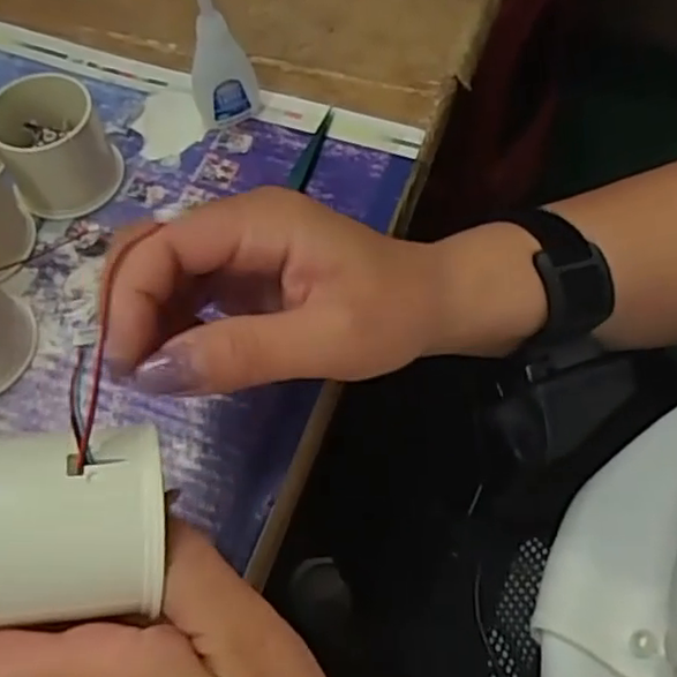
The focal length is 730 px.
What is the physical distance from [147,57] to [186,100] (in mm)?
49

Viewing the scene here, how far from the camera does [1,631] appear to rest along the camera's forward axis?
0.639ft

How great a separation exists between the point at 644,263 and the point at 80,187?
0.278 m

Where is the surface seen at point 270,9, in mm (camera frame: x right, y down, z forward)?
(-43, -207, 441)

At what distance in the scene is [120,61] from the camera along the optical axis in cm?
42.2

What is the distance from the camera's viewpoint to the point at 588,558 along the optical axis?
0.319m

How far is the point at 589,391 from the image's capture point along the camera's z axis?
12.26 inches

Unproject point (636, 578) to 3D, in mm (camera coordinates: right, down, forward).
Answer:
(121, 96, 311)

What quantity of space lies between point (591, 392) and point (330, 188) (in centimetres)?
16.1

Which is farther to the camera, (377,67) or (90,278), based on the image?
(377,67)

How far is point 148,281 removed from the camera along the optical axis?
0.207m

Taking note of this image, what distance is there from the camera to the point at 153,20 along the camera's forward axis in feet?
1.426

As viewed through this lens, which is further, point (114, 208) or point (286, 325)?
point (114, 208)

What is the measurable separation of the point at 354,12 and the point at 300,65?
0.190 ft

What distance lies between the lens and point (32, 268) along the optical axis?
353mm

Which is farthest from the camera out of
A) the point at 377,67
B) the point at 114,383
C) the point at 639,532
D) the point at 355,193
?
the point at 377,67

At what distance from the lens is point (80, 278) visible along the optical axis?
1.150ft

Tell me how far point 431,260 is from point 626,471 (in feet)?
0.478

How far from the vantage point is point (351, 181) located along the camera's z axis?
0.375m

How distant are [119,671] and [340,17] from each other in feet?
1.238

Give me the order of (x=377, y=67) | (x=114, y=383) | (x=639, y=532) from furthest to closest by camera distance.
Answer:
(x=377, y=67) → (x=639, y=532) → (x=114, y=383)

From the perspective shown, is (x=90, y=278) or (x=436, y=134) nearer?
(x=90, y=278)

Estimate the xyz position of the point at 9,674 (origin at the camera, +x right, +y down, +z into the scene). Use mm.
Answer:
(-82, 83, 188)
